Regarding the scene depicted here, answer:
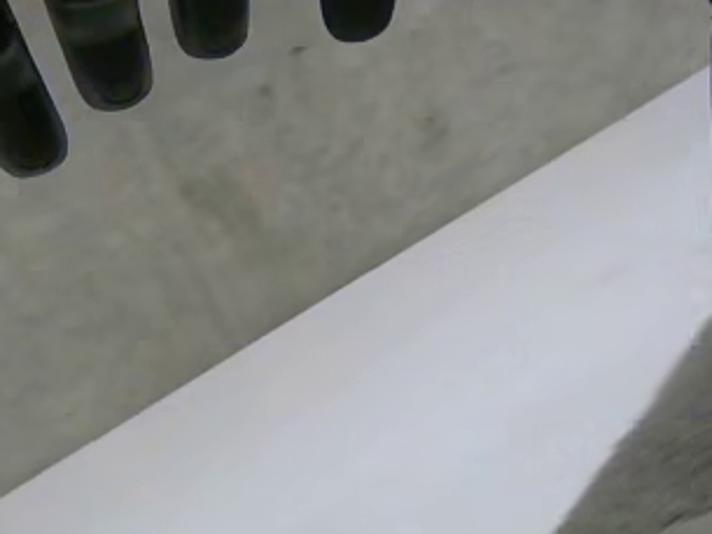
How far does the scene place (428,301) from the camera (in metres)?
0.597

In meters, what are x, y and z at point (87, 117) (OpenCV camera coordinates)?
(-0.173, -0.095, 0.618)

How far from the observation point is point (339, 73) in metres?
0.699

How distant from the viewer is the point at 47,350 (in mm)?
613

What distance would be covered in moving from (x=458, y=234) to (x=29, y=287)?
0.308 meters

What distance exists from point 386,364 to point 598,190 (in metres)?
0.226

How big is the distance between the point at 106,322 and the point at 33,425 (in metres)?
0.083

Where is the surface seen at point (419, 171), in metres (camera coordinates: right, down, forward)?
(0.050, -0.073, 0.733)

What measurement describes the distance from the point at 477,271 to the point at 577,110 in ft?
0.852

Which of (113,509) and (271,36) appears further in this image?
(271,36)

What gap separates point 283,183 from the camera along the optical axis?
26.86 inches

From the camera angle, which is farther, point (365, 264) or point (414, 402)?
point (365, 264)

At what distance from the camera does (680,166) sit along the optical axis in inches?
24.87

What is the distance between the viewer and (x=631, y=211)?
0.588m

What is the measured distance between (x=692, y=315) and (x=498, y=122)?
0.365 metres

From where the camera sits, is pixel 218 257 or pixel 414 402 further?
pixel 218 257

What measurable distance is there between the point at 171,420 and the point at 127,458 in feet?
0.130

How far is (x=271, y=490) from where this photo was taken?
0.462m

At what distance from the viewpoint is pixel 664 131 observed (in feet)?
2.382

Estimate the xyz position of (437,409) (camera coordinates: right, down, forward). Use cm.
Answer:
(4.1, 7.2, 45.8)

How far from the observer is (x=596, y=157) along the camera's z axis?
0.739 metres
